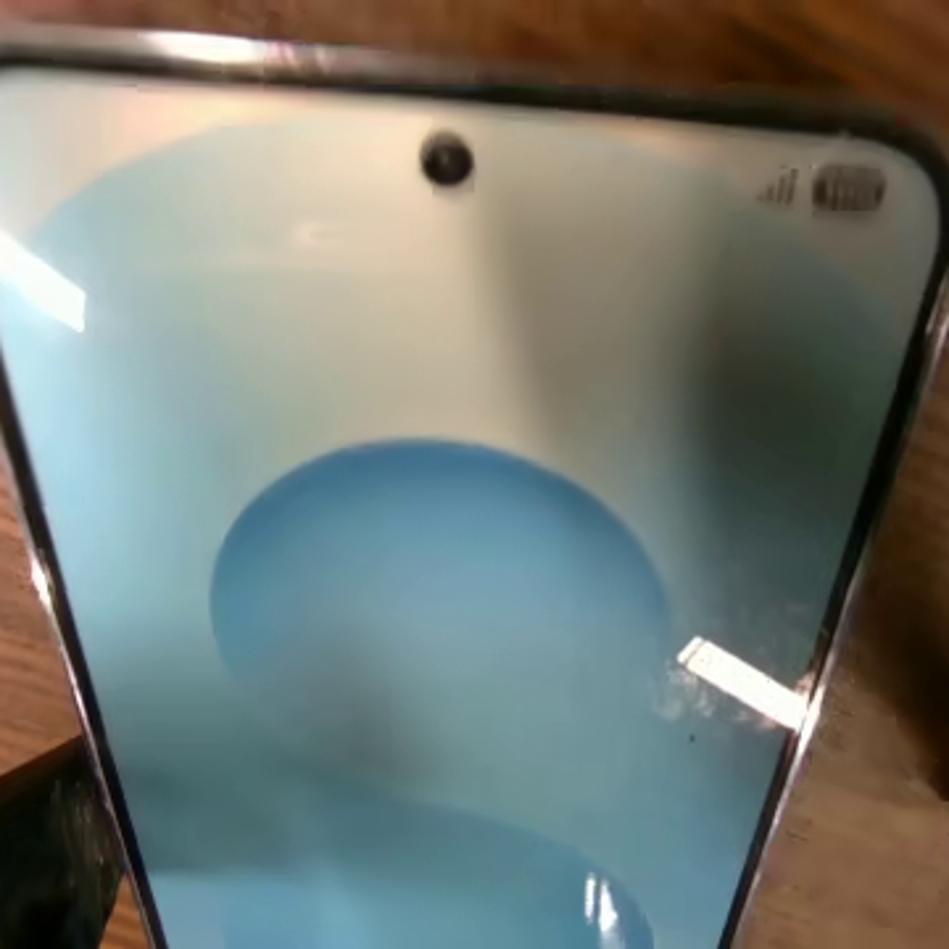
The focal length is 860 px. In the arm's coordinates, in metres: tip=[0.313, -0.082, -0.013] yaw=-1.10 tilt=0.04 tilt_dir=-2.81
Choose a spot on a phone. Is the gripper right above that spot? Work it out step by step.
Phone: at (457, 341)
Spot straight below the gripper: (551, 778)
Error right in the image ≈ -0.007 m
Error up in the image ≈ 0.052 m
Image right, in the arm's axes = (cos(yaw), sin(yaw)) = (cos(-1.10), sin(-1.10)) = (0.454, -0.891)
Image up, in the arm's axes = (-sin(yaw), cos(yaw)) = (0.891, 0.454)
Move = error right × image right + error up × image up = -0.007 × (0.454, -0.891) + 0.052 × (0.891, 0.454) = (0.043, 0.030) m
Goal = tip + move = (0.313, -0.082) + (0.043, 0.030) = (0.356, -0.052) m
Length of the move = √(0.043² + 0.030²) = 0.052 m
Lined up (within 0.02 m)? 0.052 ≥ 0.02, so no
